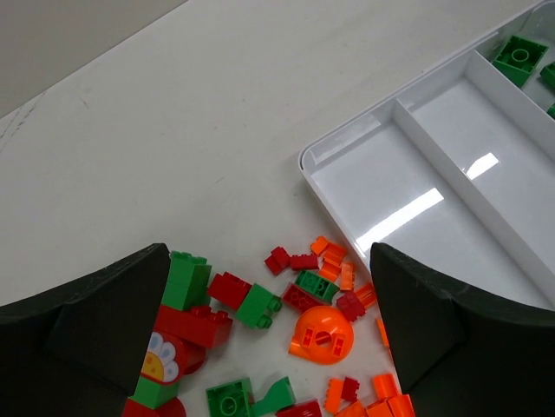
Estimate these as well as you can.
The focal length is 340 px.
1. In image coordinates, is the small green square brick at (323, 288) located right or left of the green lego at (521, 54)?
Left
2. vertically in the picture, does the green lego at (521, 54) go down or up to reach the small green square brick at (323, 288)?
Down
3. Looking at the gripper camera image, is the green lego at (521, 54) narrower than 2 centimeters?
No
